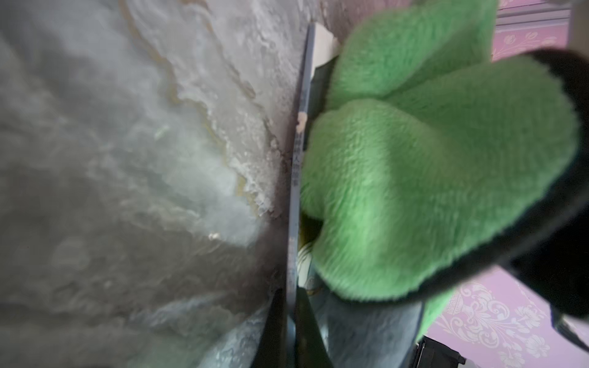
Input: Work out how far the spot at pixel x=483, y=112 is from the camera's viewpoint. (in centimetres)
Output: It's 6.2 centimetres away.
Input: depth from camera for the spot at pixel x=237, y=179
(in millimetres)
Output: Depth: 70 millimetres.
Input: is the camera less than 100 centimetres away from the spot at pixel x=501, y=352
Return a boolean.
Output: true
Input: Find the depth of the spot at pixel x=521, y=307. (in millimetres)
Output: 539 millimetres from the camera.
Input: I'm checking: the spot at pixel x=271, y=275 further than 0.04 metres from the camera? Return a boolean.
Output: true
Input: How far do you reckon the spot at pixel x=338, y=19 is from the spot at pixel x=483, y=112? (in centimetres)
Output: Just about 6.5 centimetres.
